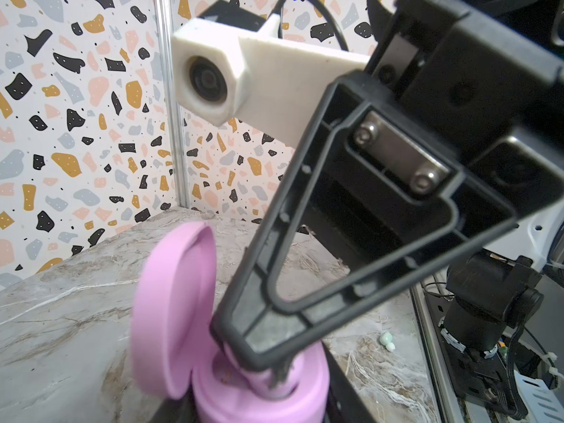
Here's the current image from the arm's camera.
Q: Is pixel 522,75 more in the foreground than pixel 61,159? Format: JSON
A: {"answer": true}
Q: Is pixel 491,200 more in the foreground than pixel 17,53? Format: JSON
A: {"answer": true}
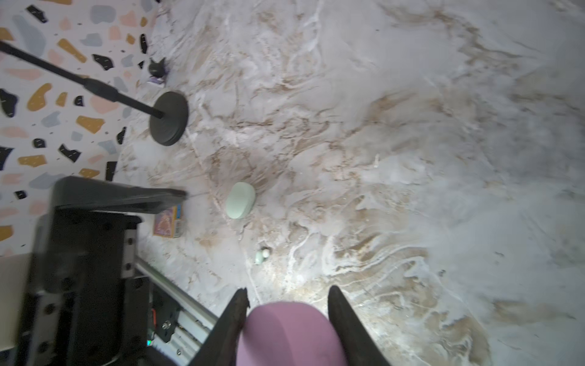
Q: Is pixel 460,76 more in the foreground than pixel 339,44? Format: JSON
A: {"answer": true}
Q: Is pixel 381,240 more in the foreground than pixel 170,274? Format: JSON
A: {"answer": true}
